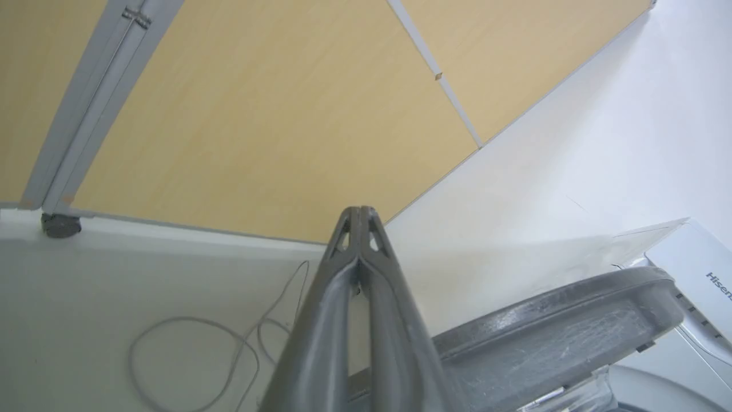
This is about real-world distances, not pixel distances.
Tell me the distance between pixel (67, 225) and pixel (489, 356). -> 79.1 cm
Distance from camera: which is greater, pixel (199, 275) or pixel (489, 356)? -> Pixel (199, 275)
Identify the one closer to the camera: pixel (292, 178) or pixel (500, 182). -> Pixel (292, 178)
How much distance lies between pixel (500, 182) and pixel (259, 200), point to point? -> 90.2 cm
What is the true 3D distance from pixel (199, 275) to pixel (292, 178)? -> 34.9 cm
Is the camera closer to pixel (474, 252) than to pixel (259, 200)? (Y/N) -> N
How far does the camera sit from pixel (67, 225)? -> 55.2 cm
